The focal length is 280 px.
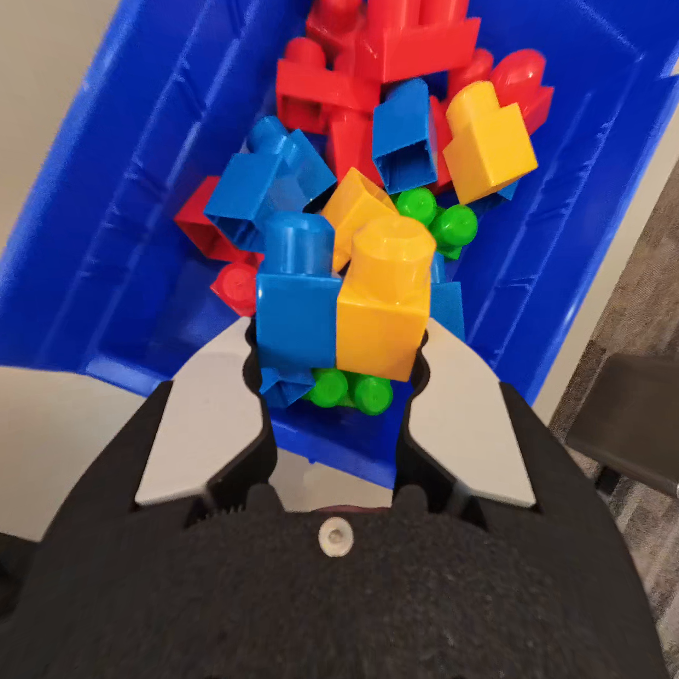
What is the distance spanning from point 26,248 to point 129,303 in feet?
0.21

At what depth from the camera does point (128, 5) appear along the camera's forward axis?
0.10 metres

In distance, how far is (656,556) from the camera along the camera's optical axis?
126.1cm

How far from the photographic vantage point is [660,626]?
4.304 feet

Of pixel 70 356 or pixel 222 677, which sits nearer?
pixel 222 677

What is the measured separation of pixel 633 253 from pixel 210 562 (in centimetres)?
159.7

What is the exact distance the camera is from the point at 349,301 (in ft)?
0.32

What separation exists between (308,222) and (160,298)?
0.450ft

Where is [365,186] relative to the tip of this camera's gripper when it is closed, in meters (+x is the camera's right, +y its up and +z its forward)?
(0.015, 0.078, 0.019)

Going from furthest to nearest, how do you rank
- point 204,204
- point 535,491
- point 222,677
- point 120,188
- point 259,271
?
point 204,204 → point 120,188 → point 259,271 → point 535,491 → point 222,677

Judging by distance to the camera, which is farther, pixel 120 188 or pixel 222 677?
pixel 120 188

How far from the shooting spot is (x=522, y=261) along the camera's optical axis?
0.568ft

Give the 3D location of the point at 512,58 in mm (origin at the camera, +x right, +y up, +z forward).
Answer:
(97, 158, 160)

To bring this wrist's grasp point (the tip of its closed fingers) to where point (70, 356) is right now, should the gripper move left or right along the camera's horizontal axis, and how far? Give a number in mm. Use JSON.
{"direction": "left", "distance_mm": 129}

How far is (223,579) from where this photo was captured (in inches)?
1.74

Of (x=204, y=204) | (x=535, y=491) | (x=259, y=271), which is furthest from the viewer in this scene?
(x=204, y=204)

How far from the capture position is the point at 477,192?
0.17 meters

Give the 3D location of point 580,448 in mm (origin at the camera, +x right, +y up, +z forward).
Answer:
(910, -411, 1077)

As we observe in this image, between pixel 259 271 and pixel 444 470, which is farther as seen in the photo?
pixel 259 271

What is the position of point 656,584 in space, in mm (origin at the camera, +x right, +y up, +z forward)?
(1423, -1099, 1280)

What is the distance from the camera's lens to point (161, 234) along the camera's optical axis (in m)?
0.16

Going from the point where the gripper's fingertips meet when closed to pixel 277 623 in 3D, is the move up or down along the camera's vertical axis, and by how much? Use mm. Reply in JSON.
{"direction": "down", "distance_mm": 50}

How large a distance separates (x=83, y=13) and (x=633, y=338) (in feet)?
5.40

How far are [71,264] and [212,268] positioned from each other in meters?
0.09

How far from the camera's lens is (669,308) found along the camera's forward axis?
1.15m

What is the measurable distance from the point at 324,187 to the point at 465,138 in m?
0.09

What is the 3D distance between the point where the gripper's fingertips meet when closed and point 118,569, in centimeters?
11.3
